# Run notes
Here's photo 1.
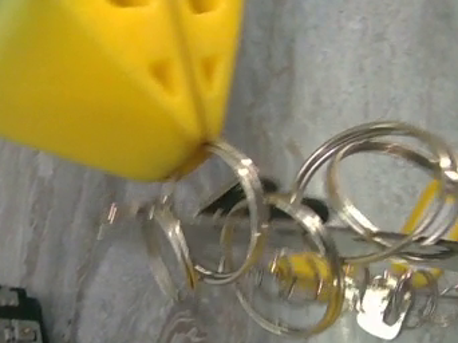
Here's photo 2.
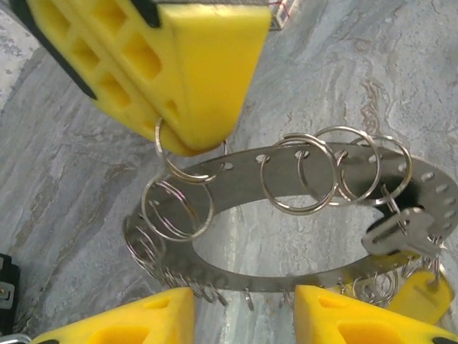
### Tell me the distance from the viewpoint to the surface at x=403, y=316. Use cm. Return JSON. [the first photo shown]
{"estimate_cm": 21.9}

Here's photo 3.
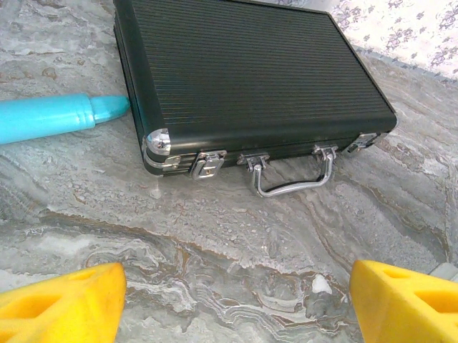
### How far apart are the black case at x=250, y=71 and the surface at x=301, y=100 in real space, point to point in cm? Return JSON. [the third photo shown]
{"estimate_cm": 6.0}

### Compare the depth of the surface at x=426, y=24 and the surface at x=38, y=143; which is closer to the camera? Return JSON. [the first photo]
{"estimate": "surface at x=38, y=143"}

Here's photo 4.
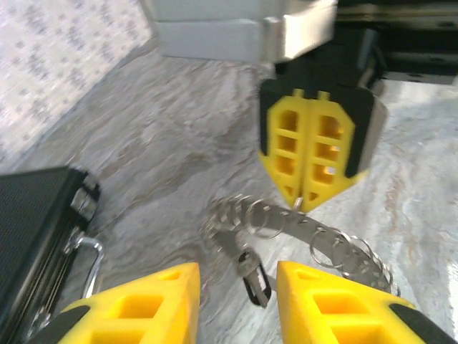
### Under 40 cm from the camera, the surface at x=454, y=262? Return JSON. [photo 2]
{"estimate": true}

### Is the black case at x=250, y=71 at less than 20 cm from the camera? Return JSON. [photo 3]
{"estimate": false}

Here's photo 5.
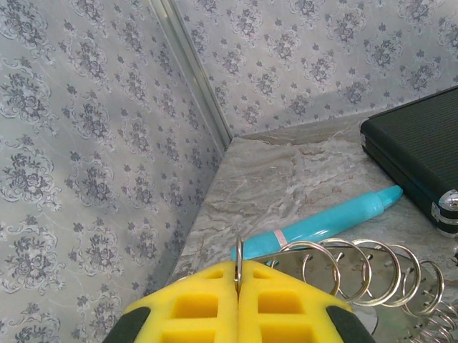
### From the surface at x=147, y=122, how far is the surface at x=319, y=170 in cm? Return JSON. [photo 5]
{"estimate_cm": 30.6}

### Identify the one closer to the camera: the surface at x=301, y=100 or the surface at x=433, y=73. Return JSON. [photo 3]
{"estimate": "surface at x=301, y=100"}

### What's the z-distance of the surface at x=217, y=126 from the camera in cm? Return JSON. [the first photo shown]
{"estimate_cm": 8.9}

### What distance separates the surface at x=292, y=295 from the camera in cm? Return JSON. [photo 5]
{"estimate_cm": 7.0}

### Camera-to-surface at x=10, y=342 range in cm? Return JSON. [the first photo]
{"estimate_cm": 37.6}

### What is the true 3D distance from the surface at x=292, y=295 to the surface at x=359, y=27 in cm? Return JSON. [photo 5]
{"estimate_cm": 56.6}

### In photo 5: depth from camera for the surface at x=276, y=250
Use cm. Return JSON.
{"estimate_cm": 34.2}

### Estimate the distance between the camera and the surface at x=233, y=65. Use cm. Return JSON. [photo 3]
{"estimate_cm": 27.9}

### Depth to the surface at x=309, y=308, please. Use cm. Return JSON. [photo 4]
{"estimate_cm": 6.2}

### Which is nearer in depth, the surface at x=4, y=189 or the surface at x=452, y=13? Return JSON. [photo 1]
{"estimate": "surface at x=452, y=13"}

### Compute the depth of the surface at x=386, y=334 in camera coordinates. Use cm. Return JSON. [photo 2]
{"estimate_cm": 6.7}

